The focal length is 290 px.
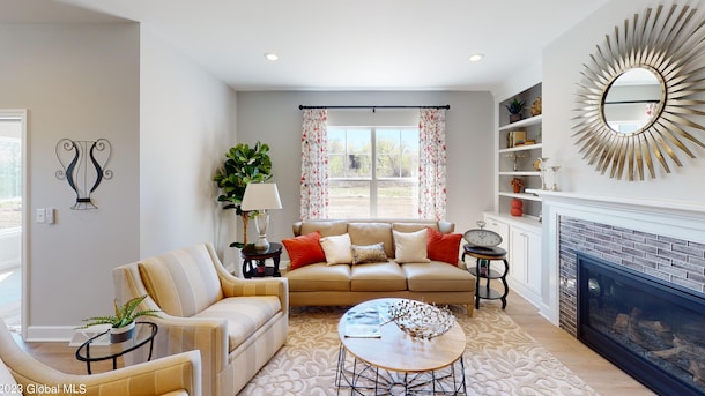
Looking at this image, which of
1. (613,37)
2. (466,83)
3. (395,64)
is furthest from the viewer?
(466,83)

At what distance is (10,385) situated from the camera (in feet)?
3.68

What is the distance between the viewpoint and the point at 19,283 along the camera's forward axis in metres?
4.34

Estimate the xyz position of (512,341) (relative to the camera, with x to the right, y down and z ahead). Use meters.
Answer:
(1.48, 1.32, 2.67)

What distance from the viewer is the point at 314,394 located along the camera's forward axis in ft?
6.63

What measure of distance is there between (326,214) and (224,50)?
2550mm

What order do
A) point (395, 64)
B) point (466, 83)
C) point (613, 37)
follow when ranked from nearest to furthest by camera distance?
1. point (613, 37)
2. point (395, 64)
3. point (466, 83)

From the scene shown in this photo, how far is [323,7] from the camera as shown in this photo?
242 cm

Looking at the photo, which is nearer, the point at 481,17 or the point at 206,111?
the point at 481,17

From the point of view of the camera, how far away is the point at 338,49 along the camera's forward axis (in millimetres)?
3187

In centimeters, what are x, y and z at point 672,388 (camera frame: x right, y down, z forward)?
(211, 126, 189)

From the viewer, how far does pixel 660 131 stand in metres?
1.97

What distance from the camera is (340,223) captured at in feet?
12.7

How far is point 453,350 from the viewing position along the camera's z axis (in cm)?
175

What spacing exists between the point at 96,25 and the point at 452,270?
417cm

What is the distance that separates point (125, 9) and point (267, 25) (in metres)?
1.14

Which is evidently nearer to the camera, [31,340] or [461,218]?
[31,340]

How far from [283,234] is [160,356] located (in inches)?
115

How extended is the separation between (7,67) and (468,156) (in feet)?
17.6

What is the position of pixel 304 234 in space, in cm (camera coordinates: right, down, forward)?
(-61, 47, 374)

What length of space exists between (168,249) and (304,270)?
1.43 meters

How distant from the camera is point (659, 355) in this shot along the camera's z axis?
2.01 m

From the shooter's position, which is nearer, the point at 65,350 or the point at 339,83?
the point at 65,350
